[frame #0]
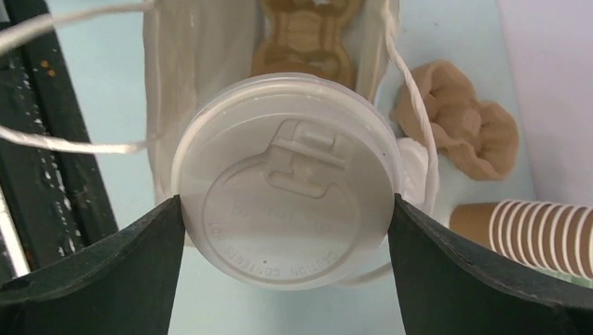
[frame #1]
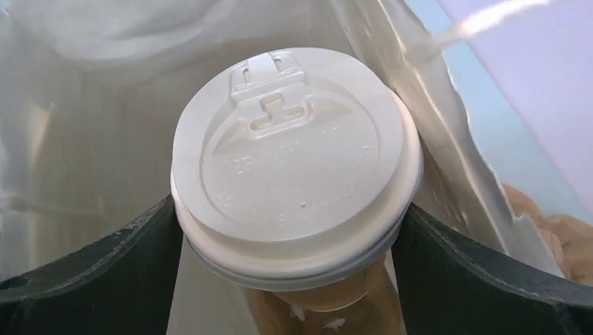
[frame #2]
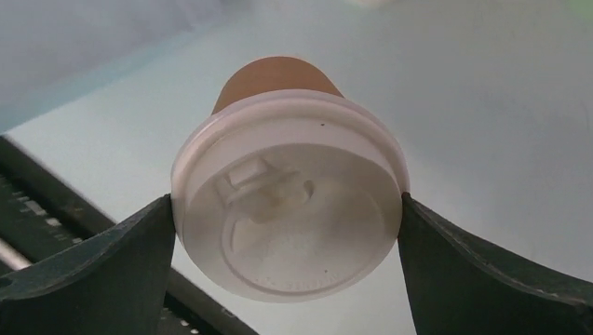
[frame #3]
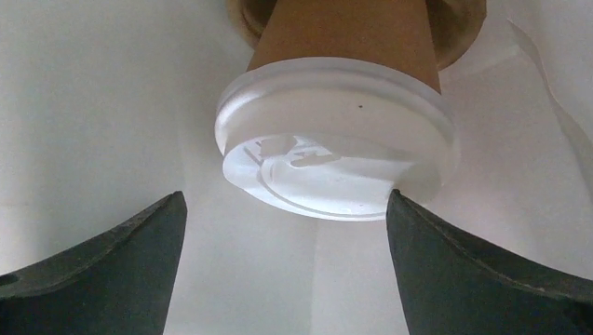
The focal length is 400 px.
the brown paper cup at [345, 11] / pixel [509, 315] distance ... 4.5 in
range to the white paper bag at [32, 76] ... 7.5 in
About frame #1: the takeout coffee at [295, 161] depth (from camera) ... 5.0 in
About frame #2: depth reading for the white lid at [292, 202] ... 5.0 in
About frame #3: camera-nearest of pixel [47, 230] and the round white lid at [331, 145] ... The round white lid at [331, 145]
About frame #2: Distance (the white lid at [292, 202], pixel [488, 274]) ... 2.4 in
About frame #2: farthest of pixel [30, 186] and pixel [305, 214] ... Pixel [30, 186]
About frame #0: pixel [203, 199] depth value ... 5.7 in
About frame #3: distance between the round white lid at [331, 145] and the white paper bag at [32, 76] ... 6.2 in
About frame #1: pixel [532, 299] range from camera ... 2.5 in
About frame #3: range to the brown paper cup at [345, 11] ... 5.7 in
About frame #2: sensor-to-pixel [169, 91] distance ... 16.2 in
